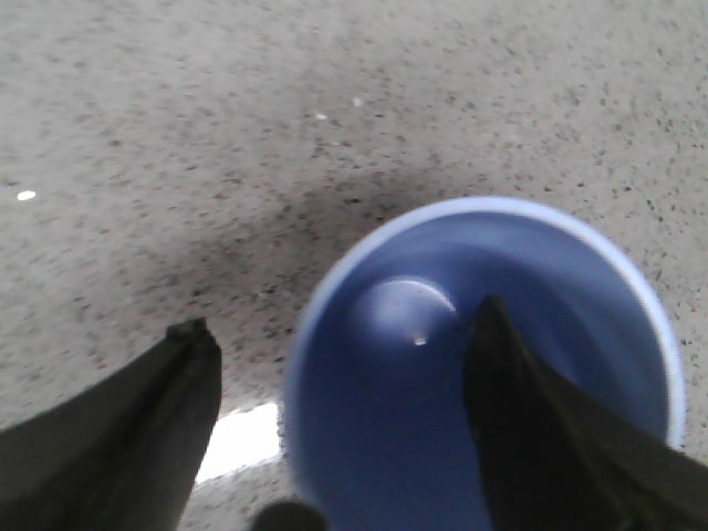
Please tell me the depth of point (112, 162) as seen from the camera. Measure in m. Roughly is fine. ~0.21 m.
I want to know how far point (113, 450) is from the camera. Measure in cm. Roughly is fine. ~7 cm.
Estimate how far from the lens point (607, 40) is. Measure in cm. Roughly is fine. ~23 cm.
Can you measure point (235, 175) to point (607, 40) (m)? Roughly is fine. ~0.16 m.
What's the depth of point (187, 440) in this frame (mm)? ~97 mm.
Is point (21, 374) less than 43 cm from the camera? Yes.
